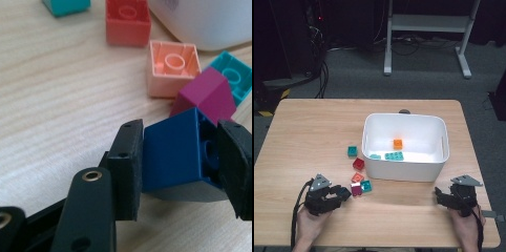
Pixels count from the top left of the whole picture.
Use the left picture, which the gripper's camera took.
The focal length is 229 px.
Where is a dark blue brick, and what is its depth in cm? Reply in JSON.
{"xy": [173, 154], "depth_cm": 8.7}
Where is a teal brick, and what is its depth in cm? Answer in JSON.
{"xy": [236, 77], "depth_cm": 15.2}
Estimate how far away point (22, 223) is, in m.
0.055
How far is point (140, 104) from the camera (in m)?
0.151
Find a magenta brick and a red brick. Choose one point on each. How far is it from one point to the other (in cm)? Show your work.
Magenta brick: at (208, 94), depth ≈ 12.3 cm
Red brick: at (128, 21), depth ≈ 15.7 cm
Gap in the image plane ≈ 7.3 cm
Depth gap = 15.7 − 12.3 = 3.4 cm
Straight-line distance = √(gap in the image plane² + depth gap²) = √(7.3² + 3.4²) = 8.1 cm
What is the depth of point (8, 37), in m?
0.161
